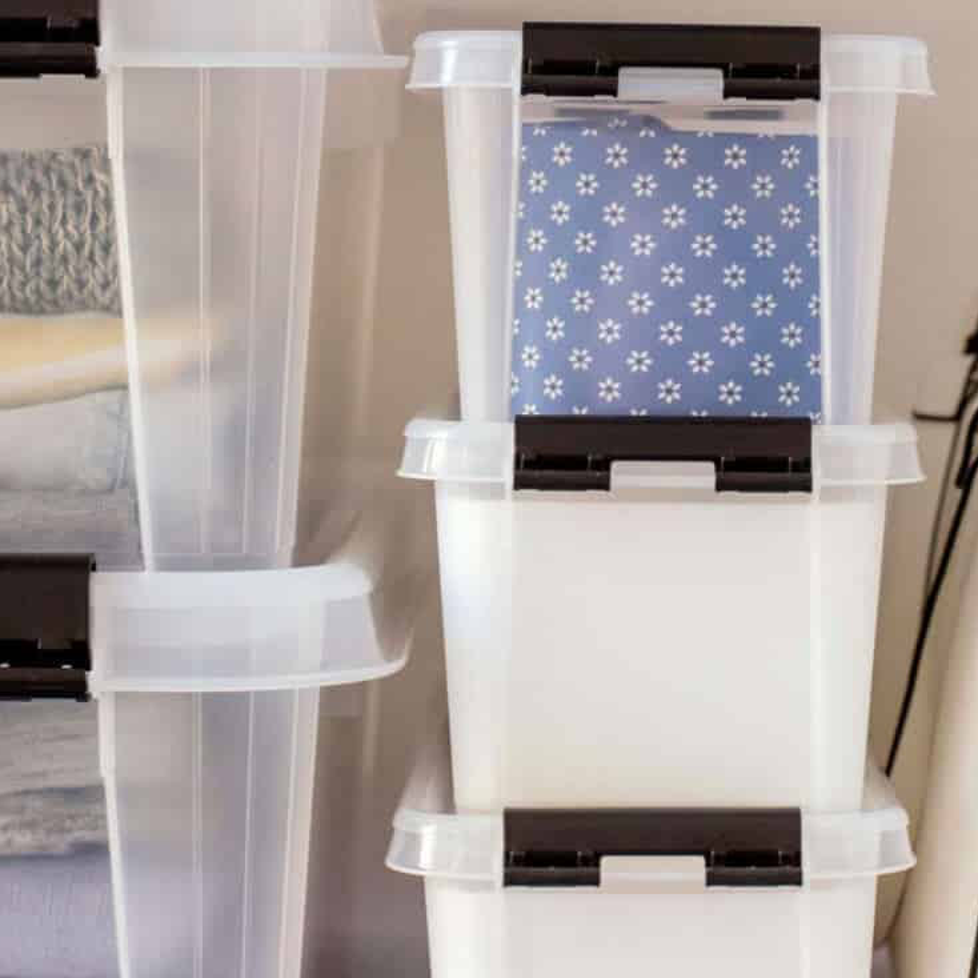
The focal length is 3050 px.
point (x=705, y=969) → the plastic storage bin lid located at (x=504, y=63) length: 291 mm
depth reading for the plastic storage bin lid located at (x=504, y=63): 961 mm
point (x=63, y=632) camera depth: 937 mm
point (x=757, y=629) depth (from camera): 959 mm
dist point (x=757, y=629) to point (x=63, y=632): 216 mm
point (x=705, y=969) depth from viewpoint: 958 mm
